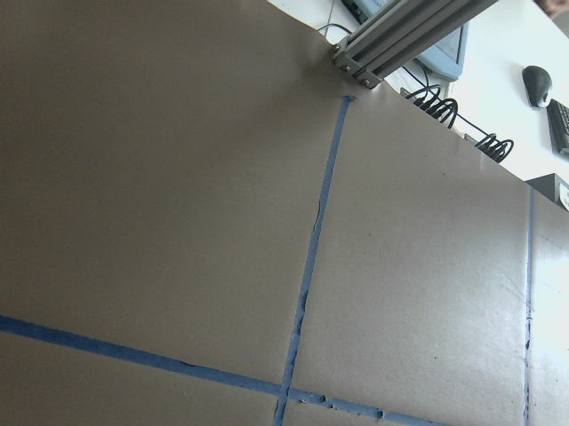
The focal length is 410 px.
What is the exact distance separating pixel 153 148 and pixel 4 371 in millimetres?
203

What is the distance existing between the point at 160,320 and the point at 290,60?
1.041ft

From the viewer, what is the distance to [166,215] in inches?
14.30

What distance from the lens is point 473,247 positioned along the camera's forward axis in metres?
0.584

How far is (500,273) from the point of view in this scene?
60.6 cm

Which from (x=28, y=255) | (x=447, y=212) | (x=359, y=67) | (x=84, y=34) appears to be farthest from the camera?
(x=447, y=212)

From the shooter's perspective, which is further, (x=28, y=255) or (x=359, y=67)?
(x=359, y=67)

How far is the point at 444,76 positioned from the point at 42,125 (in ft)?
2.379

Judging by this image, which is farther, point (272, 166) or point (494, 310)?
point (494, 310)

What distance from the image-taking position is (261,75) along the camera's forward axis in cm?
45.1

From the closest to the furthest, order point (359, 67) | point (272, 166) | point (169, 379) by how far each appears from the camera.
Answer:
1. point (169, 379)
2. point (272, 166)
3. point (359, 67)

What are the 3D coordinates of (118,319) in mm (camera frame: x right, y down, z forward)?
(-131, 82, 325)

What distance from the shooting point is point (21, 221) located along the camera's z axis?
30.5 cm

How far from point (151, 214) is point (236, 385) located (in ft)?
0.550

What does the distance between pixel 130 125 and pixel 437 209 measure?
40.2 cm

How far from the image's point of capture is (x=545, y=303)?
65.3cm

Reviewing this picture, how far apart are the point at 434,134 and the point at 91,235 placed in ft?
1.545

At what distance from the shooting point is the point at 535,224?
688mm

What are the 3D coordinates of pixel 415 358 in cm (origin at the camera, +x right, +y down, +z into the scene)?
(15.2, 16.7, 48.3)

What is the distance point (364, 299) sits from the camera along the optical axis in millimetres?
461

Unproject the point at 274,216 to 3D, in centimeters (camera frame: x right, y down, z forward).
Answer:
(-1.1, 0.1, 42.2)

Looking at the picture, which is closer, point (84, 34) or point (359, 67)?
point (84, 34)

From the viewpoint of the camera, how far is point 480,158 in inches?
25.22
